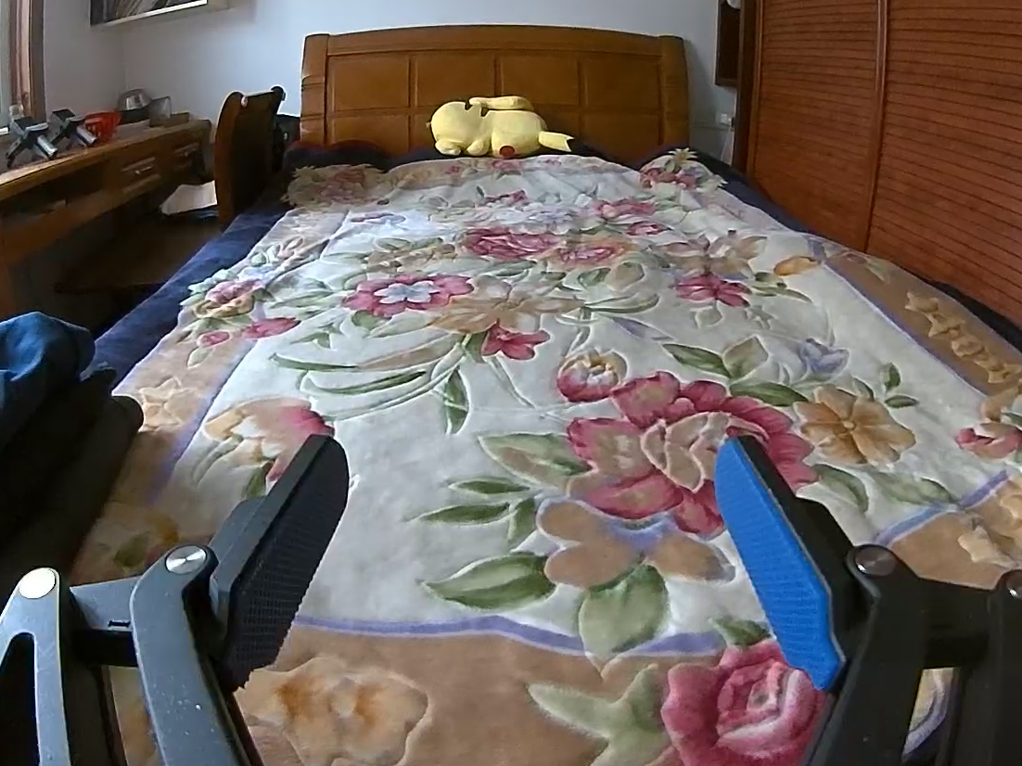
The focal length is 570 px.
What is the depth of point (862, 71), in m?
1.127
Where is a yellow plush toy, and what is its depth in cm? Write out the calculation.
Location: (490, 125)
Opposite edges: (430, 127), (544, 127)
Span in pixels = 544 - 430 = 114 px
Real span ≈ 37.2 cm
Depth = focal length × real span / span in pixels = 570 × 37.2 / 114 = 186.0 cm
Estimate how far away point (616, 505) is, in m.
0.451
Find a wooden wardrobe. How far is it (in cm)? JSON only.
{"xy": [949, 100], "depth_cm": 84.5}
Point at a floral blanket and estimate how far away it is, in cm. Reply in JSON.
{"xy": [531, 635], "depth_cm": 32.3}
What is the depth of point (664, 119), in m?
2.080
